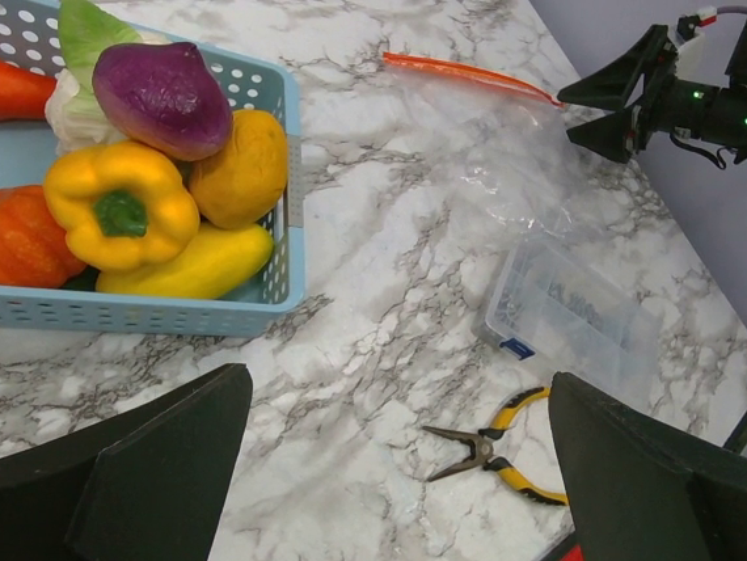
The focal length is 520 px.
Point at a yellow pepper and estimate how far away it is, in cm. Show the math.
Location: (122, 206)
Edges: (67, 233), (180, 176)
Size in pixels = √((180 - 67)² + (233 - 176)²) = 127 px
Real size ≈ 6.7 cm
Depth = focal length · real size / size in pixels = 520 · 6.7 / 127 = 27.4 cm
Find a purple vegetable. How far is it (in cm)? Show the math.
Location: (157, 92)
Edges: (117, 125), (209, 72)
Size in pixels = √((209 - 117)² + (125 - 72)²) = 106 px
Real size ≈ 6.0 cm
Depth = focal length · real size / size in pixels = 520 · 6.0 / 106 = 29.4 cm
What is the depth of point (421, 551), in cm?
41.1
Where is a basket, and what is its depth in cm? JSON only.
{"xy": [26, 42], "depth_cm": 35.3}
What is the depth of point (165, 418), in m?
0.10
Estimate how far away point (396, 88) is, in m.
0.58
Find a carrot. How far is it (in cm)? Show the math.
Location: (21, 91)
Edges: (24, 71), (24, 118)
Size in pixels = 118 - 71 = 47 px
Real size ≈ 3.1 cm
Depth = focal length · real size / size in pixels = 520 · 3.1 / 47 = 34.3 cm
